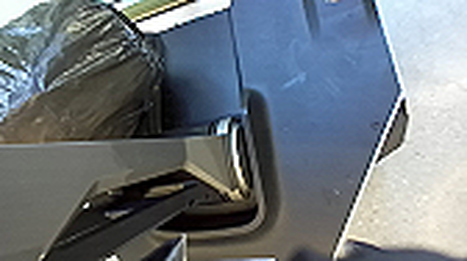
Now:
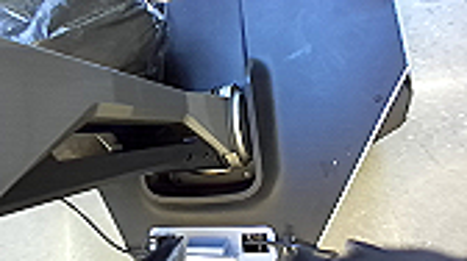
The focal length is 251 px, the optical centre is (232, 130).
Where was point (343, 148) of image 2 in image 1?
[344, 176]
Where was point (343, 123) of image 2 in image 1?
[342, 151]
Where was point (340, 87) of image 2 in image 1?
[337, 115]
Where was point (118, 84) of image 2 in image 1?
[116, 153]
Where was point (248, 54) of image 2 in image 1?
[244, 84]
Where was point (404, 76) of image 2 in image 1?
[398, 103]
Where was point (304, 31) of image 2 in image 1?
[297, 60]
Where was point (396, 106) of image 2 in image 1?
[393, 131]
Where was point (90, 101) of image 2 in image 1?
[91, 180]
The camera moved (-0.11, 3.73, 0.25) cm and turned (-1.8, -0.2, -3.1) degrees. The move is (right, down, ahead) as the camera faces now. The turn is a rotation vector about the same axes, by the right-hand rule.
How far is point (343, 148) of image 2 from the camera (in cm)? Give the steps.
Match in image 1: (344, 176)
Lens distortion: small
With the camera's turn undone = (344, 176) rotated by (1.8, 0.2, 3.1) degrees = (342, 174)
Shift in y = 174 − 148 = 26 px
Pixels from centre = 174 − 130 = 44 px
Depth = (focal length × move down − pixels from centre × move ahead) ÷ shift = (251 × 3.73 − 44 × 0.25) ÷ 26 = (936.23 − 11) ÷ 26 = 925.23 ÷ 26 = 35.6 cm
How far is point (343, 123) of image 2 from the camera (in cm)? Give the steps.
Match in image 1: (342, 151)
Lens distortion: small
With the camera's turn undone = (342, 151) rotated by (1.8, 0.2, 3.1) degrees = (342, 149)
Shift in y = 149 − 123 = 26 px
Pixels from centre = 149 − 130 = 19 px
Depth = (focal length × move down − pixels from centre × move ahead) ÷ shift = (251 × 3.73 − 19 × 0.25) ÷ 26 = (936.23 − 4.75) ÷ 26 = 931.48 ÷ 26 = 35.8 cm
